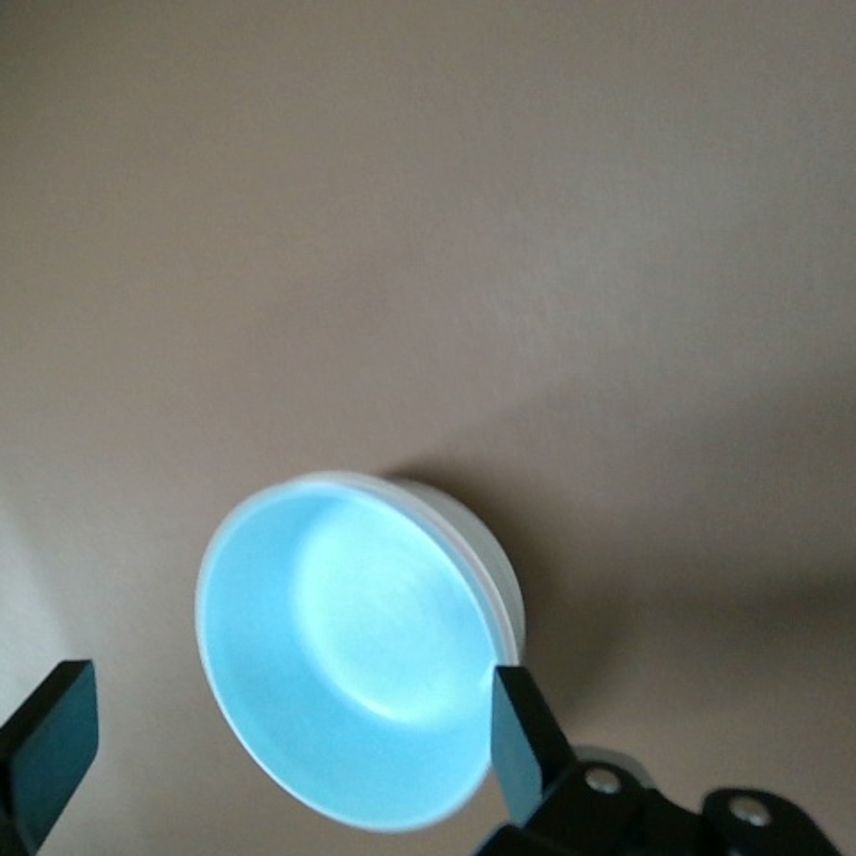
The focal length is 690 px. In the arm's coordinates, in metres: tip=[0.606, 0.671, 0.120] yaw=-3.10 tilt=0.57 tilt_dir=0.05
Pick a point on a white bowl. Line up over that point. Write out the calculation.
White bowl: at (496, 553)
Where the gripper would land: (482, 555)
Gap right in the image ≈ 0.005 m
Gap up in the image ≈ 0.001 m
Image right, in the arm's axes = (cos(yaw), sin(yaw)) = (cos(-3.10), sin(-3.10)) = (-0.999, -0.042)
Image up, in the arm's axes = (-sin(yaw), cos(yaw)) = (0.042, -0.999)
Move = gap right × image right + gap up × image up = 0.005 × (-0.999, -0.042) + 0.001 × (0.042, -0.999) = (-0.005, -0.001) m
Goal = tip + move = (0.606, 0.671) + (-0.005, -0.001) = (0.601, 0.670) m
Distance to move = √((-0.005)² + (-0.001)²) = 0.005 m
Already lined up (within 0.02 m)? 0.005 < 0.02, so yes
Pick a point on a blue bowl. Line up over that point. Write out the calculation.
Blue bowl: at (353, 669)
Where the gripper would land: (482, 555)
Gap right in the image ≈ -0.051 m
Gap up in the image ≈ -0.053 m
Image right, in the arm's axes = (cos(yaw), sin(yaw)) = (cos(-3.10), sin(-3.10)) = (-0.999, -0.042)
Image up, in the arm's axes = (-sin(yaw), cos(yaw)) = (0.042, -0.999)
Move = gap right × image right + gap up × image up = -0.051 × (-0.999, -0.042) + (-0.053) × (0.042, -0.999) = (0.049, 0.055) m
Goal = tip + move = (0.606, 0.671) + (0.049, 0.055) = (0.655, 0.726) m
Distance to move = √(0.049² + 0.055²) = 0.074 m
Already lined up (within 0.02 m)? 0.074 ≥ 0.02, so no
